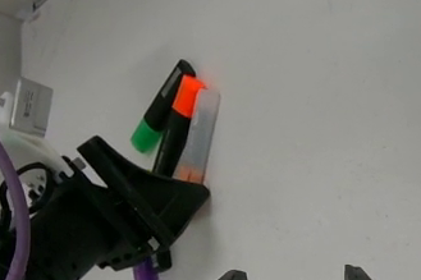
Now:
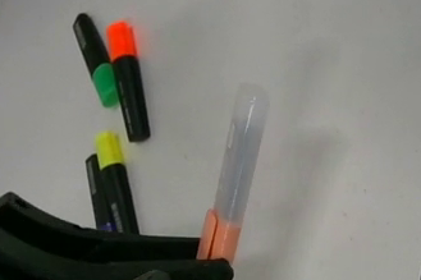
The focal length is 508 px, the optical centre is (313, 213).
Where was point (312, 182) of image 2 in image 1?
[338, 210]
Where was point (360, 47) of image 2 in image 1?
[382, 92]
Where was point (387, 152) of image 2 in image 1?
[406, 181]
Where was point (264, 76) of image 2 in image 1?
[295, 117]
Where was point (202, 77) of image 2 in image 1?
[238, 119]
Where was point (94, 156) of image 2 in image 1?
hidden
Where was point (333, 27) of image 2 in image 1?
[358, 75]
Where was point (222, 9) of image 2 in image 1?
[258, 61]
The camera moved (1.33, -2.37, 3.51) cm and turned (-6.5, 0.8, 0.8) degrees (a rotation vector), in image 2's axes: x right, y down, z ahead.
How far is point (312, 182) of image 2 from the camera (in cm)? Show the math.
Same point in image 1: (338, 210)
Lens distortion: small
Corrected for the turn = (338, 210) rotated by (6.5, -0.8, -0.8) degrees = (331, 152)
Shift in y = 152 - 182 = -30 px
Pixels from centre = 152 - 213 = -61 px
Depth = (focal length * move down - pixels from centre * move ahead) / shift = (508 * (-2.37) - (-61) * 3.51) / (-30) = (-1203.96 - (-214.11)) / (-30) = -989.85 / (-30) = 33.0 cm
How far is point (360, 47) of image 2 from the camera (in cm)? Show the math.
Same point in image 1: (382, 92)
Lens distortion: small
Corrected for the turn = (382, 92) rotated by (6.5, -0.8, -0.8) degrees = (375, 28)
Shift in y = 28 - 47 = -19 px
Pixels from centre = 28 - 213 = -185 px
Depth = (focal length * move down - pixels from centre * move ahead) / shift = (508 * (-2.37) - (-185) * 3.51) / (-19) = (-1203.96 - (-649.35)) / (-19) = -554.61 / (-19) = 29.2 cm
